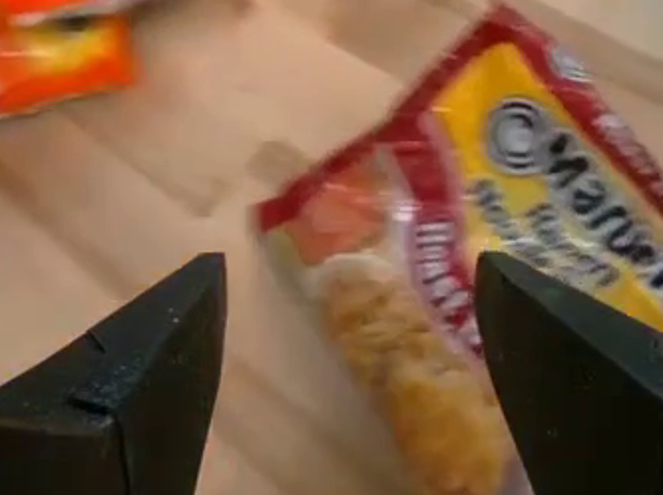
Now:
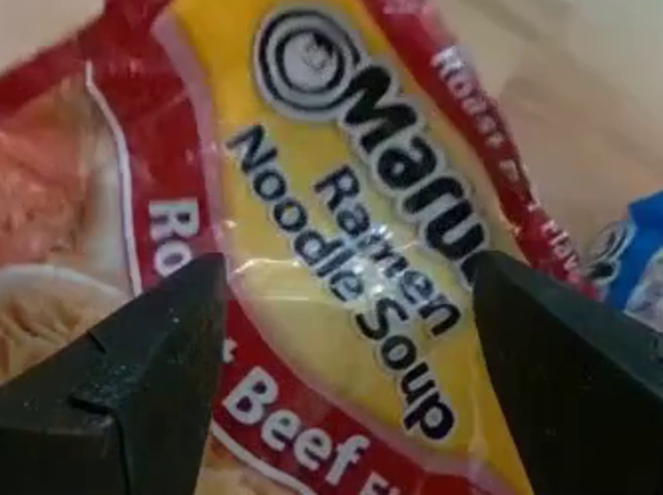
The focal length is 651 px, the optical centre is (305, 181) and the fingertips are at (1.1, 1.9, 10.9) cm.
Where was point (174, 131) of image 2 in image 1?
[434, 182]
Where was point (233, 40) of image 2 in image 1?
[470, 126]
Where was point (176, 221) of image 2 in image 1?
[437, 235]
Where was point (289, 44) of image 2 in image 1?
[504, 125]
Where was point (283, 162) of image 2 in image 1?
[505, 200]
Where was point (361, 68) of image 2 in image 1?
[551, 135]
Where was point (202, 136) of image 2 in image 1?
[451, 184]
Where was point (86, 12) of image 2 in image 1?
[378, 115]
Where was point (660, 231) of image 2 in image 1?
out of view
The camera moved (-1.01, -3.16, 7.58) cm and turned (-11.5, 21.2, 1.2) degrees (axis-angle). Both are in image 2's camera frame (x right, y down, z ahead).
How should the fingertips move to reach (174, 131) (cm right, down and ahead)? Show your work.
Match in image 1: (434, 182)
Lens distortion: small
With the camera's turn undone = (434, 182) rotated by (11.5, -21.2, -1.2) degrees = (188, 48)
Disparity in y = 48 − 131 = -83 px
Pixels from centre = 48 − 181 = -133 px
Depth = (focal length × move down − pixels from centre × move ahead) / disparity = (651 × (-3.16) − (-133) × 7.58) / (-83) = (-2057.16 − (-1008.14)) / (-83) = -1049.02 / (-83) = 12.6 cm
Right of the camera = (x − centre x) × depth / focal length = (174 − 305) × 12.6 / 651 = -2.5 cm
Down from the camera = (y − centre y) × depth / focal length = (131 − 181) × 12.6 / 651 = -1.0 cm
From the fingertips = (right, down, depth) − fingertips = (-2.5, -1.0, 12.6) − (1.1, 1.9, 10.9) = (-3.6, -2.9, 1.7) cm
Between the fingers? no
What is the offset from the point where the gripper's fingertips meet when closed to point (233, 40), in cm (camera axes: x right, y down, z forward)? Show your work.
Match in image 1: (470, 126)
Lens distortion: small
With the camera's turn undone = (470, 126) rotated by (11.5, -21.2, -1.2) degrees = (223, -9)
Disparity in y = -9 − 40 = -49 px
Pixels from centre = -9 − 181 = -190 px
Depth = (focal length × move down − pixels from centre × move ahead) / disparity = (651 × (-3.16) − (-190) × 7.58) / (-49) = (-2057.16 − (-1440.2)) / (-49) = -616.96 / (-49) = 12.6 cm
Right of the camera = (x − centre x) × depth / focal length = (233 − 305) × 12.6 / 651 = -1.4 cm
Down from the camera = (y − centre y) × depth / focal length = (40 − 181) × 12.6 / 651 = -2.7 cm
From the fingertips = (right, down, depth) − fingertips = (-1.4, -2.7, 12.6) − (1.1, 1.9, 10.9) = (-2.5, -4.6, 1.7) cm
Between the fingers? no
